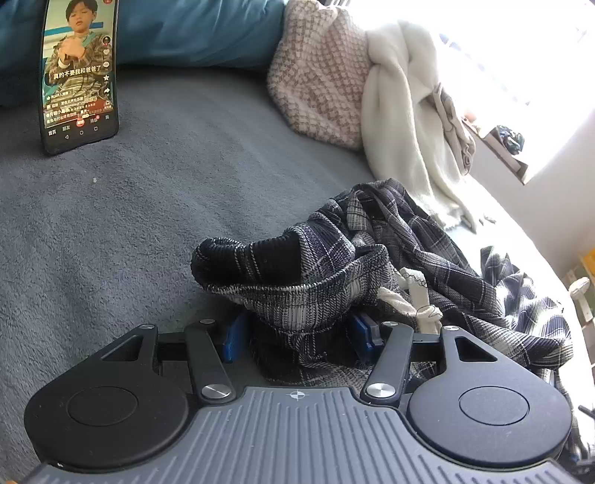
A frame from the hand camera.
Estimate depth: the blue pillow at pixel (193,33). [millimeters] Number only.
236

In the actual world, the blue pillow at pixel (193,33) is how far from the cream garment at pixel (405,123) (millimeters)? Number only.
288

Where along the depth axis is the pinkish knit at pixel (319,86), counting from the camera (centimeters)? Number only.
34.3

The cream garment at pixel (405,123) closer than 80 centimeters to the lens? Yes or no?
yes

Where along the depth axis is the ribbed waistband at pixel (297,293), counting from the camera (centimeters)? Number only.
11.1

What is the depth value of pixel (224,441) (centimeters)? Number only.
4.5

